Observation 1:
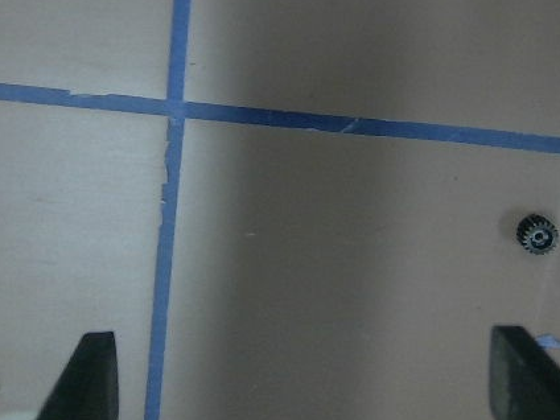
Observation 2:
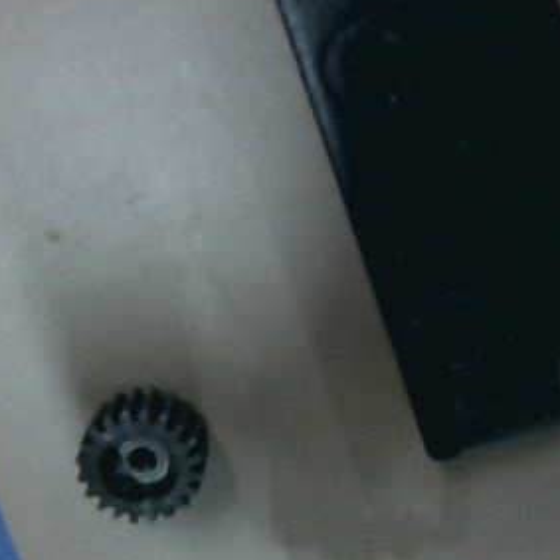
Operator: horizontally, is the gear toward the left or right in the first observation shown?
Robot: Right.
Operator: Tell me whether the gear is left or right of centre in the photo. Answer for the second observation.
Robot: Left.
